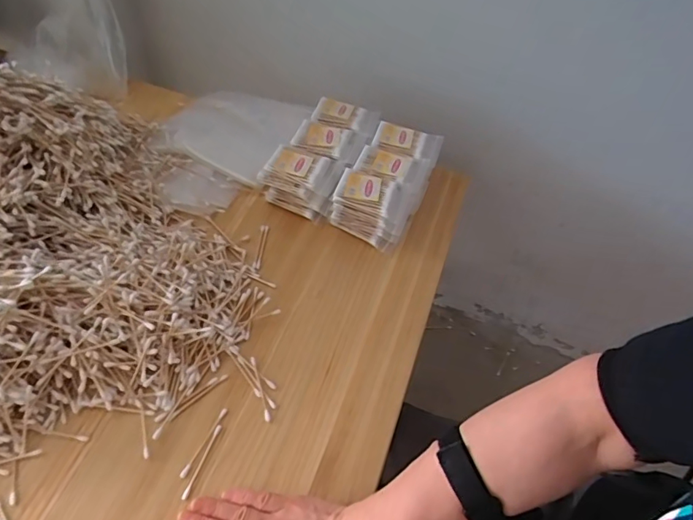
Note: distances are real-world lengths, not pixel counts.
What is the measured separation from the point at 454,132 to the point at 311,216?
10.34 inches

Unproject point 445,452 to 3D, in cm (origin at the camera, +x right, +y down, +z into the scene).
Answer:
(7.3, 14.2, 35.5)

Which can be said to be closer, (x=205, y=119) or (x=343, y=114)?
(x=343, y=114)

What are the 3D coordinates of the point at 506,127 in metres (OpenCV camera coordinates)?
(0.207, -0.170, 0.620)

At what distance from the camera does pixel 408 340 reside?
0.526 metres

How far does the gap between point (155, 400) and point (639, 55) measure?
1.851 feet

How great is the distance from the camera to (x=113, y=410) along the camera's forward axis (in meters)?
0.459

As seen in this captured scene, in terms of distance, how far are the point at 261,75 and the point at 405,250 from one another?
50.0cm

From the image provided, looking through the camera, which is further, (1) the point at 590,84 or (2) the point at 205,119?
(2) the point at 205,119

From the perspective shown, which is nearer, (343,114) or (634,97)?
(634,97)

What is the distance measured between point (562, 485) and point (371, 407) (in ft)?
0.636

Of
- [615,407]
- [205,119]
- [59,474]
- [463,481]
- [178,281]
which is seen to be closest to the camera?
[615,407]

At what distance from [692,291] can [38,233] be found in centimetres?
91.6

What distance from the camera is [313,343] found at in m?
0.521

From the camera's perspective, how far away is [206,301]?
1.702 feet

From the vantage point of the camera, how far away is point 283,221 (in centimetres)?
60.7

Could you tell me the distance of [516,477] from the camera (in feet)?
1.107

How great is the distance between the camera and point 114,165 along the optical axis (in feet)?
1.882

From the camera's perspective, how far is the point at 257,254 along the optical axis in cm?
57.5

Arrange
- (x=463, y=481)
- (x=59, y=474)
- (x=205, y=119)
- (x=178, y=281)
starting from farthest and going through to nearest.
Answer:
(x=205, y=119) > (x=178, y=281) > (x=59, y=474) > (x=463, y=481)

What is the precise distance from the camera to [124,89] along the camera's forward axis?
708mm

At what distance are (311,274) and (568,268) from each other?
468 millimetres

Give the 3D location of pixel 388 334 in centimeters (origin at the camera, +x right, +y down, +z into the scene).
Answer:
(4.6, 8.2, 53.0)
